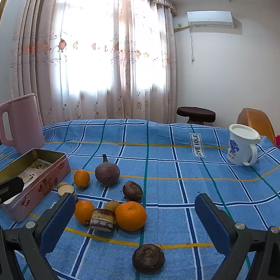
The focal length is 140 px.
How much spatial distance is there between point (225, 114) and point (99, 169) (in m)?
2.460

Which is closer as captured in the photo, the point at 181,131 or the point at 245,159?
the point at 245,159

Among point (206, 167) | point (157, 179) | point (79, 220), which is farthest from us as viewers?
point (206, 167)

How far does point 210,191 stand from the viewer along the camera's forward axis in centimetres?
25.1

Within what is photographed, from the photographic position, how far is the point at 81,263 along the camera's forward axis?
12.1 cm

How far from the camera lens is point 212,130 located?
44.5 centimetres

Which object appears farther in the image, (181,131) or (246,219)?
(181,131)

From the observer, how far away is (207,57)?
199.4cm

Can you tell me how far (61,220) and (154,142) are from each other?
392 millimetres

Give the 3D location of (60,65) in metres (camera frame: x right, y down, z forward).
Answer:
(-0.645, -0.631, 0.943)

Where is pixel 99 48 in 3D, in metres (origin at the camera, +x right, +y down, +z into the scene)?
(-0.387, -0.928, 1.184)

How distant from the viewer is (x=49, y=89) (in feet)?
3.031

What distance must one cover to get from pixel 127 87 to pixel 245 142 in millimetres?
1474

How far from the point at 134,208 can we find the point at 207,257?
0.129 m

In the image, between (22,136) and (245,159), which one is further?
(22,136)

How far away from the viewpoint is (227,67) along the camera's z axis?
1.839 metres

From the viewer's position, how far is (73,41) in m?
0.948

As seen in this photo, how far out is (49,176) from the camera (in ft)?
0.829

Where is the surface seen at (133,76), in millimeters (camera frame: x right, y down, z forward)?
(-75, -760, 1606)

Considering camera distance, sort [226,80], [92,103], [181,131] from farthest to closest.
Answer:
1. [226,80]
2. [92,103]
3. [181,131]

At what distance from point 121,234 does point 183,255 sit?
94mm

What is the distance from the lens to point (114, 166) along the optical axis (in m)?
0.281

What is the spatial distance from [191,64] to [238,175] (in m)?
2.478
